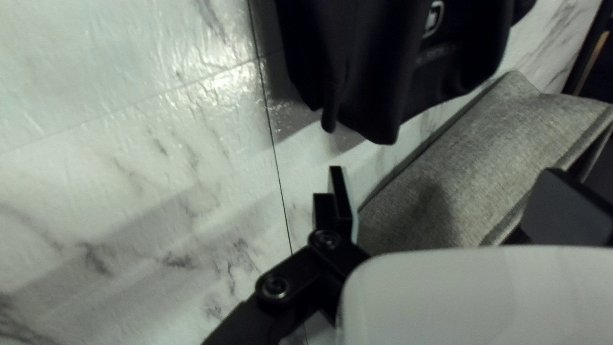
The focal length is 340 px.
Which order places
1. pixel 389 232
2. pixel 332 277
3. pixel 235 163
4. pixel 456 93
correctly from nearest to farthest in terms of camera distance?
pixel 332 277
pixel 235 163
pixel 456 93
pixel 389 232

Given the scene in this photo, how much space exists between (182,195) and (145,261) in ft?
0.168

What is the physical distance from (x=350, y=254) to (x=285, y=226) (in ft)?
0.658

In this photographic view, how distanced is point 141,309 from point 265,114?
0.163 meters

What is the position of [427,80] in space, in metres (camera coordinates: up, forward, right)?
(0.084, 0.302, 0.117)

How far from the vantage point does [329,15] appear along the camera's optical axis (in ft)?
0.561

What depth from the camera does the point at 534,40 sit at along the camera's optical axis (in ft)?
1.473

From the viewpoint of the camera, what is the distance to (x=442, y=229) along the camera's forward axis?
31.0 cm

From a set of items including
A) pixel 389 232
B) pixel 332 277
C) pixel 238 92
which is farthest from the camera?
pixel 389 232

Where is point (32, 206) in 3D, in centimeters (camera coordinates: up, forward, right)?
(-1.6, 16.4, -12.9)

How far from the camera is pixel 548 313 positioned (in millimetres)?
65

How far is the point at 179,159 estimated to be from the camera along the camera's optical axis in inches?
7.93

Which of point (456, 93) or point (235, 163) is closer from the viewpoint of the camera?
point (235, 163)

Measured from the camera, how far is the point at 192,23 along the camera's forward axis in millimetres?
170

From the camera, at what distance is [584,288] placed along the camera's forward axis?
0.070 meters

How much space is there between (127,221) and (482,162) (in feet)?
1.036

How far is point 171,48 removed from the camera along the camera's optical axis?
169mm

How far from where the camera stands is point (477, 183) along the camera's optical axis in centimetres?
32.1

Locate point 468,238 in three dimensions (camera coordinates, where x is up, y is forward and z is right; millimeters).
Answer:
(-57, 300, 154)

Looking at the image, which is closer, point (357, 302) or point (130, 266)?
point (357, 302)

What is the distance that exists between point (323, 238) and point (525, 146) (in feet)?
1.085

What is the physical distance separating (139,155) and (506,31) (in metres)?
0.291

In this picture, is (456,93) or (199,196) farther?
(456,93)
